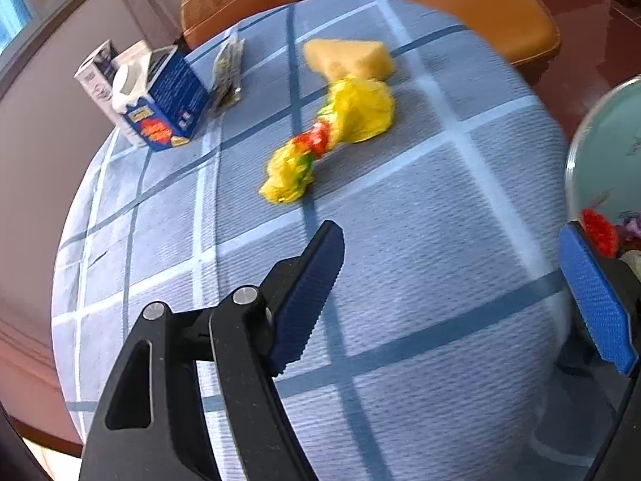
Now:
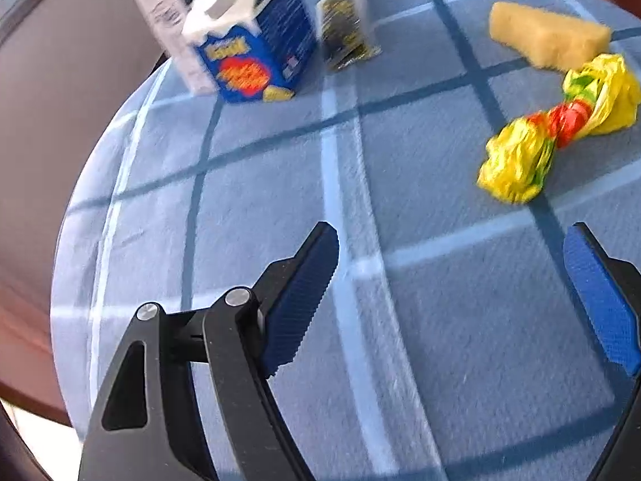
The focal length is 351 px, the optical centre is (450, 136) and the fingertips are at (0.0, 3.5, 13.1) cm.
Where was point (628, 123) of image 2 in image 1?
[382, 128]
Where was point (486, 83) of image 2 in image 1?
[300, 111]
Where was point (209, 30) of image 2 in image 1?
[126, 103]
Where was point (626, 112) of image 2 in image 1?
[373, 120]
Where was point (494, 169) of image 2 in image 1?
[268, 182]
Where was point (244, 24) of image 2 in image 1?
[143, 96]
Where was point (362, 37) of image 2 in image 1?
[230, 88]
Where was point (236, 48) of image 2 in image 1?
[146, 112]
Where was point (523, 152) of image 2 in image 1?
[286, 167]
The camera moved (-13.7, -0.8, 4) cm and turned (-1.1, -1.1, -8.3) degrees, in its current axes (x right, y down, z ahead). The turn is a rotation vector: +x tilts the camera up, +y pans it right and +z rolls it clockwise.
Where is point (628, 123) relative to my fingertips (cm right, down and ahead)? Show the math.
Match in image 1: (382, 128)
Lens distortion: too large to triangulate
Estimated depth ~ 18.1 cm
Right of the camera ~ 10.1 cm
Down from the camera ~ -0.7 cm
From the fingertips = (right, down, depth) - fingertips = (10.1, -0.7, 18.1) - (0.0, 3.5, 13.1) = (10.1, -4.2, 5.0) cm
Is that point where the fingertips would close? no
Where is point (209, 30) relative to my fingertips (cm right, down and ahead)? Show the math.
Match in image 1: (126, 103)
Lens distortion: too large to triangulate
Estimated depth ~ 19.5 cm
Right of the camera ~ -17.0 cm
Down from the camera ~ -7.4 cm
From the fingertips = (right, down, depth) - fingertips = (-17.0, -7.4, 19.5) - (0.0, 3.5, 13.1) = (-17.0, -10.9, 6.4) cm
Is that point where the fingertips would close? no
